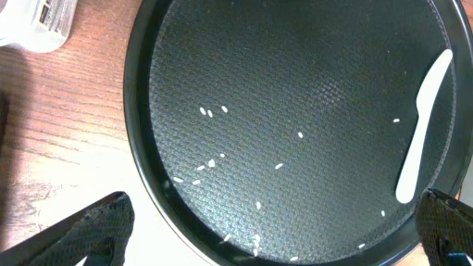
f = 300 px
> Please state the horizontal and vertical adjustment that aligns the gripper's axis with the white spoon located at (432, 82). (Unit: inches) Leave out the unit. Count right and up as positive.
6.8, -2.2
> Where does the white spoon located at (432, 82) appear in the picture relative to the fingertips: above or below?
above
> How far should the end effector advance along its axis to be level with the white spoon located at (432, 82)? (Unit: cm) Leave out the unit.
23.4
